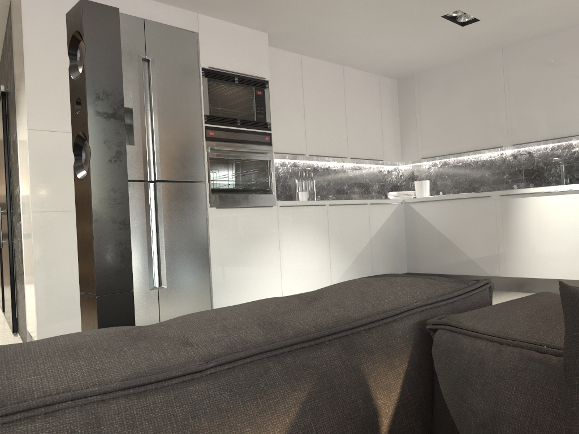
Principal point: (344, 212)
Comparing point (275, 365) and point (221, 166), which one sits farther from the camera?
point (221, 166)

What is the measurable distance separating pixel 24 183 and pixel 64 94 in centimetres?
66

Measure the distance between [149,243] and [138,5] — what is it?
1.72 metres

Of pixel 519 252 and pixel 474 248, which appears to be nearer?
pixel 519 252

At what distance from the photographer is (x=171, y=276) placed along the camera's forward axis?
366 centimetres

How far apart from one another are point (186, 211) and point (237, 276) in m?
0.69

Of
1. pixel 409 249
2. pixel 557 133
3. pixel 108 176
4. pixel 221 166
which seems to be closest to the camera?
pixel 108 176

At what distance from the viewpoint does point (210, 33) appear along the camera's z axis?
13.1 ft

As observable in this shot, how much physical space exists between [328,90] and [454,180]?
1909 mm

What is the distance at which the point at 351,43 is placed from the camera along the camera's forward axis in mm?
4800

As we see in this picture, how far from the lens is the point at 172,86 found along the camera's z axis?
12.3ft

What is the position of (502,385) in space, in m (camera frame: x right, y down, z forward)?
(0.18, 0.20, 0.56)

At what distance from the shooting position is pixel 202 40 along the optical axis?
395 centimetres

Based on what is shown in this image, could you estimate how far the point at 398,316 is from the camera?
71cm

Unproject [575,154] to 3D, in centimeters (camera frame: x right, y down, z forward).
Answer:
(235, -58, 505)

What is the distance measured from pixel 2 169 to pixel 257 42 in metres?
2.53

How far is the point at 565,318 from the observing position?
1.47 ft

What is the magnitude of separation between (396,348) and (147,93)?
351cm

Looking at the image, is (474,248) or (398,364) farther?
(474,248)

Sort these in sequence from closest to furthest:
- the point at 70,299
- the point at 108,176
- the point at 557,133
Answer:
the point at 108,176, the point at 70,299, the point at 557,133

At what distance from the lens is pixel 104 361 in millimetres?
513

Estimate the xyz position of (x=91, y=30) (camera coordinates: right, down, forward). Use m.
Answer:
(-0.50, -0.36, 0.98)

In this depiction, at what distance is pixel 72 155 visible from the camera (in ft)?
10.6
